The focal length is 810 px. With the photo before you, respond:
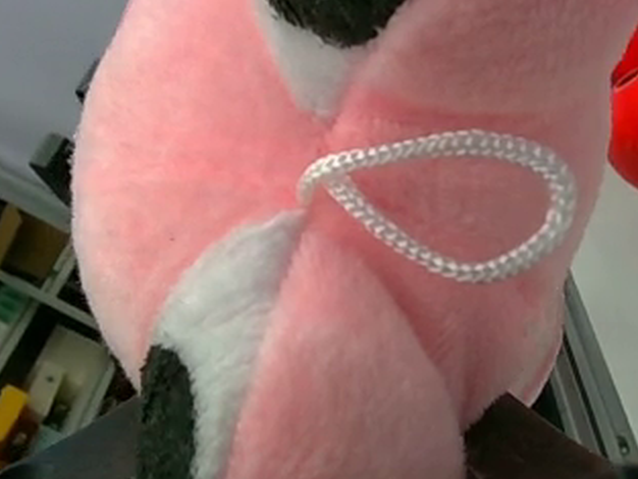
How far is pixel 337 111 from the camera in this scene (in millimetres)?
83

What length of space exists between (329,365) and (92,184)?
0.143 feet

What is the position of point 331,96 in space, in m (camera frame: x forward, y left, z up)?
(0.082, -0.001, 0.015)

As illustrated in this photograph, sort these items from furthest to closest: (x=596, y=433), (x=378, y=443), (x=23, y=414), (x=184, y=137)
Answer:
(x=23, y=414) → (x=596, y=433) → (x=184, y=137) → (x=378, y=443)

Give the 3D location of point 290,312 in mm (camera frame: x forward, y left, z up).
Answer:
(73, 2, -7)

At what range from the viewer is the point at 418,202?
8.4 centimetres

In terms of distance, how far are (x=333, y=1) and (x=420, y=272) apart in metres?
0.029

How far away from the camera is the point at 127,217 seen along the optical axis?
0.307 feet

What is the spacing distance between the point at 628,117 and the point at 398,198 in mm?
499

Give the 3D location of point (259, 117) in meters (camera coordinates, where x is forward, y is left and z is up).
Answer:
(0.087, 0.006, 0.013)

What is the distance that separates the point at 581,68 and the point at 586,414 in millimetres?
547

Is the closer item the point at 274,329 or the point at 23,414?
the point at 274,329

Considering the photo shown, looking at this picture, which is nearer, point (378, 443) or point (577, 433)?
point (378, 443)

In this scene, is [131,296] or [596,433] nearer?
[131,296]

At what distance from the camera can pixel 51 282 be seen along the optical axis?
2762mm

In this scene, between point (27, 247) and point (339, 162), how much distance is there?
9.477 feet

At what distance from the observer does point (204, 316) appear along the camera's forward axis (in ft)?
0.246

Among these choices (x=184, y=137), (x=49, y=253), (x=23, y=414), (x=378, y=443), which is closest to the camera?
(x=378, y=443)

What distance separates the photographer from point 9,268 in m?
2.762

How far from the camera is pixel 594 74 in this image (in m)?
0.084

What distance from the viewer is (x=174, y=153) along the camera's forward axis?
0.092 metres

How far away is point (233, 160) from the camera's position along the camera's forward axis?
88mm
